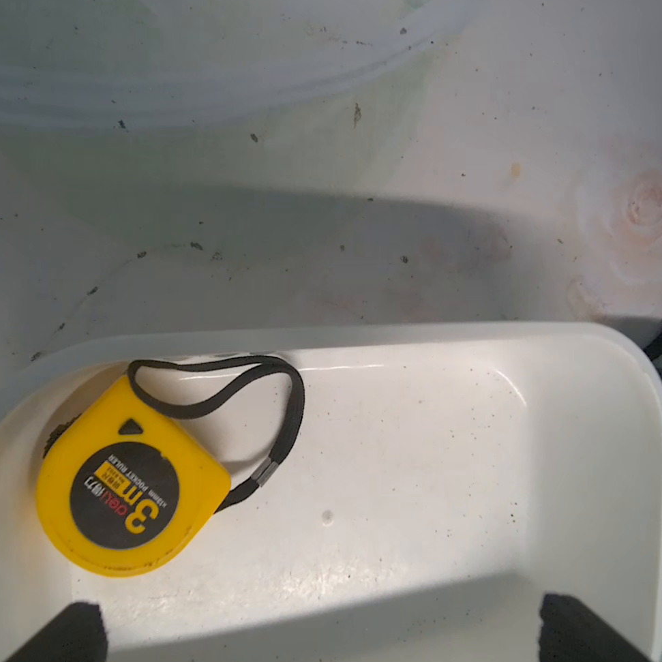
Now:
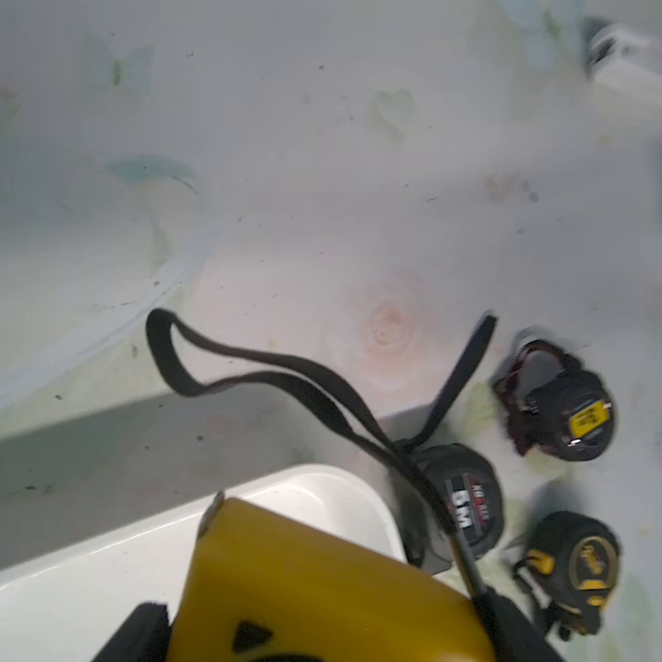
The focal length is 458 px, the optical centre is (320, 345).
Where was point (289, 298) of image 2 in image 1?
[547, 120]
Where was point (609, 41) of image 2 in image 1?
out of view
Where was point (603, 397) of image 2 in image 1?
out of view
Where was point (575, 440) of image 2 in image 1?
out of view
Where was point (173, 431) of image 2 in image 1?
[378, 239]
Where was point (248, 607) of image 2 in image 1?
moved
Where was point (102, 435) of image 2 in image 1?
[296, 210]
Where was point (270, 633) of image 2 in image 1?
moved
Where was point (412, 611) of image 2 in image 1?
moved
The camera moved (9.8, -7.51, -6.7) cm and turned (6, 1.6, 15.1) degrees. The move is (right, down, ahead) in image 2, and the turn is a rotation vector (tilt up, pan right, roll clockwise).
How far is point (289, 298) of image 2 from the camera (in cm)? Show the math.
In image 1: (547, 120)
Lens distortion: small, but non-square pixels can throw off triangulation
Depth by eye: about 30.5 cm
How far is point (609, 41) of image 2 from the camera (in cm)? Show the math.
In image 1: out of view, so can't triangulate
Depth by eye: about 39.6 cm
